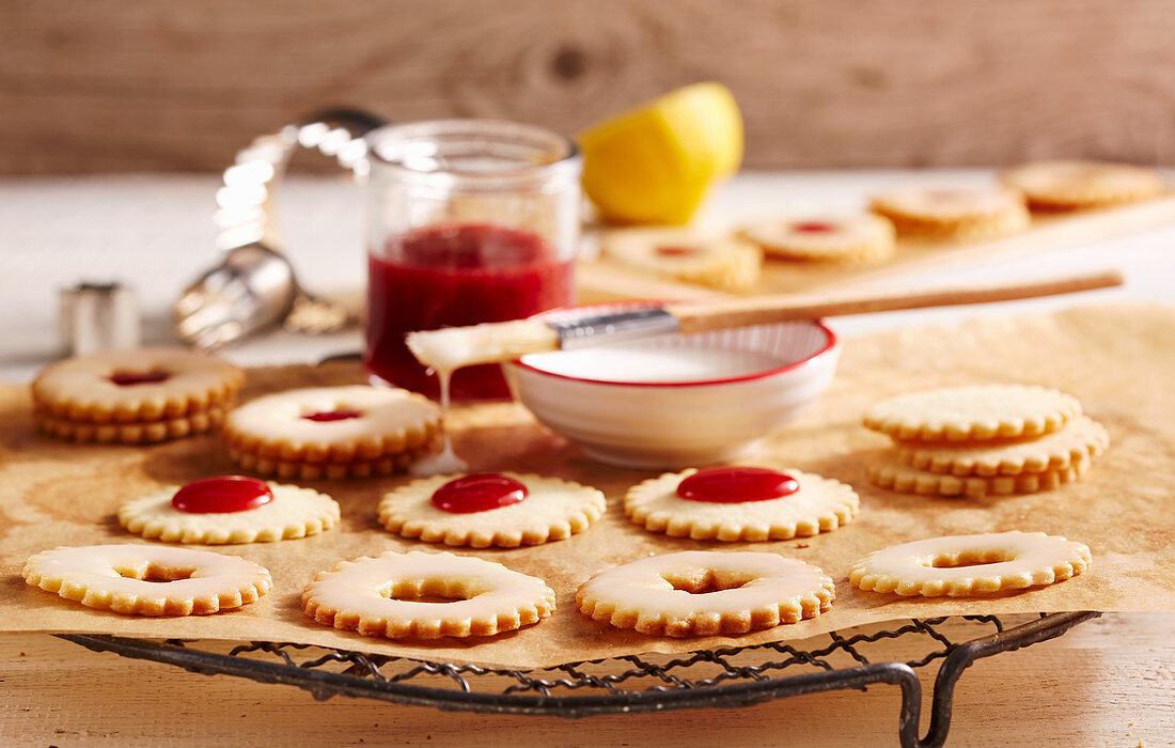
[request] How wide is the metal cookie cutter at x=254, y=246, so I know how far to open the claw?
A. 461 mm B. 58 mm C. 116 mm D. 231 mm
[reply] B
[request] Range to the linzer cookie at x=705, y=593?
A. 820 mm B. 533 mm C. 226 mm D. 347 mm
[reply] B
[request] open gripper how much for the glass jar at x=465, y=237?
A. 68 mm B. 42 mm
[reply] A
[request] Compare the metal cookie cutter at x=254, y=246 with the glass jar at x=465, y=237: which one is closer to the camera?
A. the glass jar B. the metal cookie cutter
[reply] A
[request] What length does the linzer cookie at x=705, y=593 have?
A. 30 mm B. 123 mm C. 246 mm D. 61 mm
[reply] D
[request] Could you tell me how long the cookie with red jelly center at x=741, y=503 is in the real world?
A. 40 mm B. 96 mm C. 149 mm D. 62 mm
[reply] D
